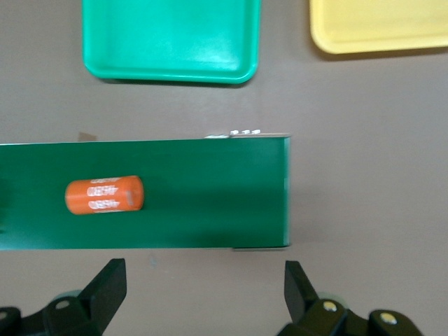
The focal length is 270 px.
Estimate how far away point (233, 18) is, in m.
0.403
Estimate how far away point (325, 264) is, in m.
0.443
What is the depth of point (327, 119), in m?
0.416
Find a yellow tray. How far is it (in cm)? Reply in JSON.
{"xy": [346, 26], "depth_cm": 39.9}
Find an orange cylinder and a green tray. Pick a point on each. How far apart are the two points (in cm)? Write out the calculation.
Orange cylinder: at (114, 194), depth: about 34.0 cm
Green tray: at (157, 40), depth: about 40.9 cm
Gap across the image: about 23.0 cm
Depth gap = 40.9 - 34.0 = 6.9 cm
Straight-line distance = sqrt(gap across the image^2 + depth gap^2) = sqrt(23.0^2 + 6.9^2) = 24.0 cm
